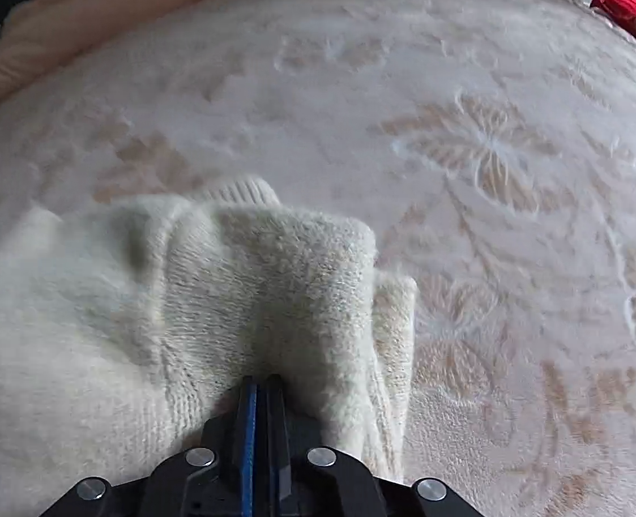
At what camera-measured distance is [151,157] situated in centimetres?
26.8

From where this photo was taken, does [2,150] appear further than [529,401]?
Yes

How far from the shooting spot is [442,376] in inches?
5.72

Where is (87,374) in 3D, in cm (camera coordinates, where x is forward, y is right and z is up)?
(9.5, -7.6, -3.7)

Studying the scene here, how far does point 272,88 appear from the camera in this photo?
29.9 centimetres

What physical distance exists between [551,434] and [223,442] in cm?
14.4

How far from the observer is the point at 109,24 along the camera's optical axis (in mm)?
583

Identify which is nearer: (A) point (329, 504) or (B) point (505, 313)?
(A) point (329, 504)

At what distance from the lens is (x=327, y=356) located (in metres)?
0.102

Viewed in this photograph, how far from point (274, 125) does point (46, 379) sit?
236mm

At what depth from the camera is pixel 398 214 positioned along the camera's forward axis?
199 millimetres

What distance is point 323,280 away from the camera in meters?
0.115

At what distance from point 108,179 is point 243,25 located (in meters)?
0.335

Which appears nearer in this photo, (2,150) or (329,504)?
(329,504)

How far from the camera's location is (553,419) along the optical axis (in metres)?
0.125

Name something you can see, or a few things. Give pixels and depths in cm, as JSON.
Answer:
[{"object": "sweater", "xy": [151, 319], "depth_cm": 11.2}]

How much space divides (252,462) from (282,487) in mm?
12

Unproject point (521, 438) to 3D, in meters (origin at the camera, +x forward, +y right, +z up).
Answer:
(0.123, 0.094, -0.074)
